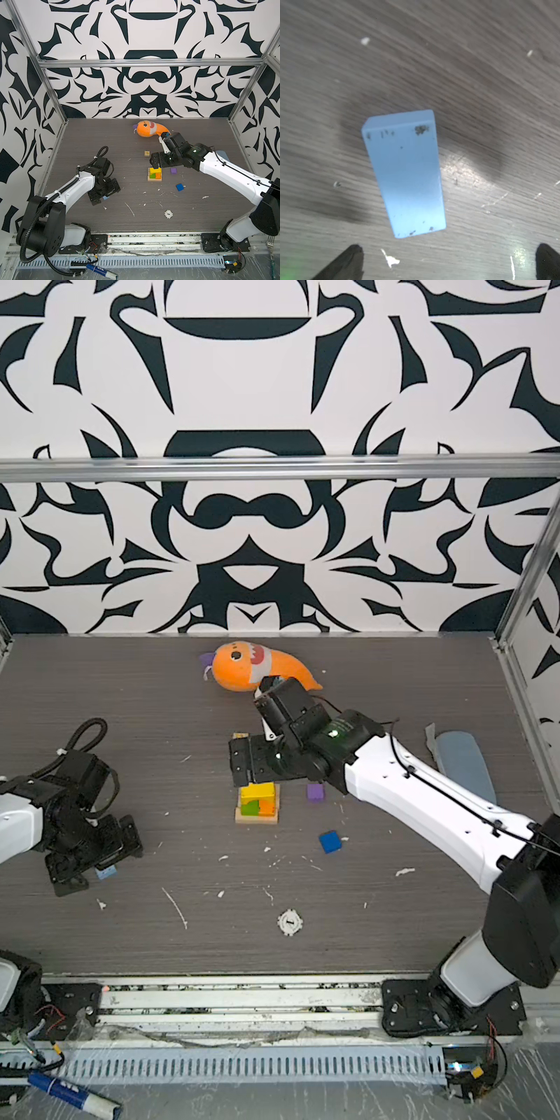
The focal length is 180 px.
[INFO] vertical error from the gripper's centerline to the light-blue brick located at (406, 171), wrist view: Up by 0.045m.
[INFO] the light-blue brick located at (406, 171) side-to-side offset from the fingertips: Left by 0.017m.
[INFO] TCP approach offset of the light-blue brick located at (406, 171): 0.007m.
